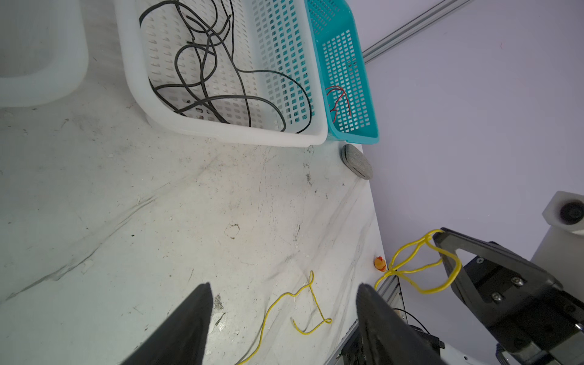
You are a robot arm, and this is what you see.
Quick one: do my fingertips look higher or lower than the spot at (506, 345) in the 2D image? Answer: higher
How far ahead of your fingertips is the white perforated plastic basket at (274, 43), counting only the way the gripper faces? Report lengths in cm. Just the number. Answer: 37.1
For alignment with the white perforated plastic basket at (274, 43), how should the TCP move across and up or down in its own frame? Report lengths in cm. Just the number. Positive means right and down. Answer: -1.6, -12.6
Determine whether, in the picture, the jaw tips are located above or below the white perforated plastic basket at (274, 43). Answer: below
